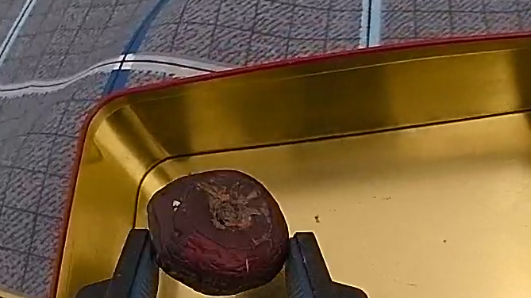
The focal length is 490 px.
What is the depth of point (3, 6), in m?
0.29
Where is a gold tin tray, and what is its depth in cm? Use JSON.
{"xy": [501, 194], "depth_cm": 14.7}
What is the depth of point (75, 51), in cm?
24.5
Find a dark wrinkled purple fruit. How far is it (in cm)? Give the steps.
Pixel: (218, 230)
Opposite edges: (155, 250), (281, 214)
Apparent size = √((281 - 155)² + (250 - 214)²) = 131 px
Actual size ≈ 3.1 cm
Distance from the camera = focal length · actual size / apparent size = 490 · 3.1 / 131 = 11.6 cm
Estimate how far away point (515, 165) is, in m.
0.15
